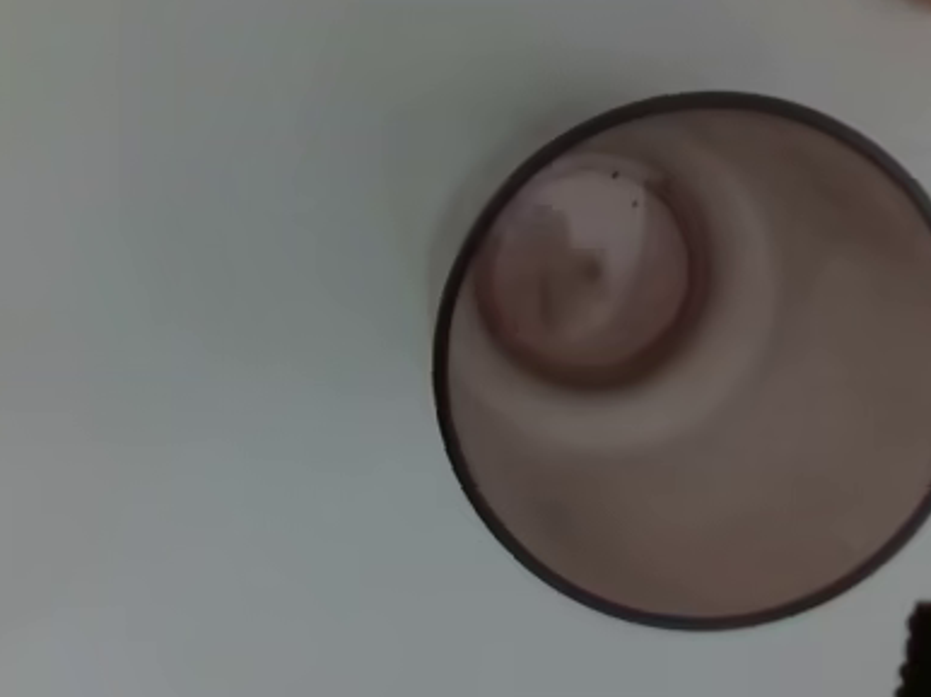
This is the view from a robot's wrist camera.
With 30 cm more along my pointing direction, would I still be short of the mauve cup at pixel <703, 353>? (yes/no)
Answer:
no
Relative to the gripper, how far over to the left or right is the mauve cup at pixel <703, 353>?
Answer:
6.0 cm right
